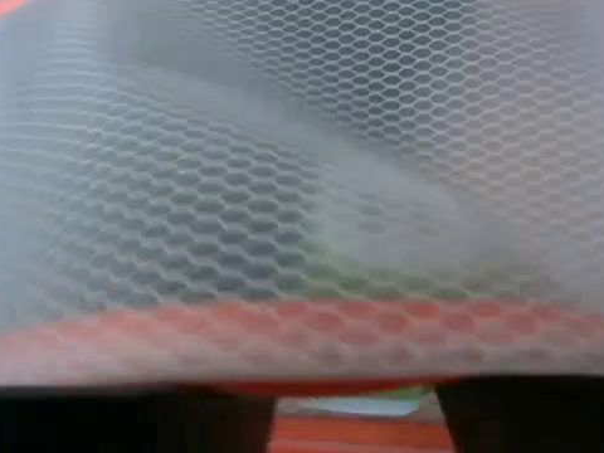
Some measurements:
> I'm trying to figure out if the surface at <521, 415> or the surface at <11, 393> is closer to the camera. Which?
The surface at <11, 393>.
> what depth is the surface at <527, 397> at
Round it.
About 0.06 m.
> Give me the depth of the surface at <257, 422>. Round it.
About 0.08 m.
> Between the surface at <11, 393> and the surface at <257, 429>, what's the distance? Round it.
About 0.05 m.
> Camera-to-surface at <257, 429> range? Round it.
About 0.08 m.
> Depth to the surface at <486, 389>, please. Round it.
About 0.07 m.
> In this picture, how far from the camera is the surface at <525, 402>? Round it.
About 0.06 m.
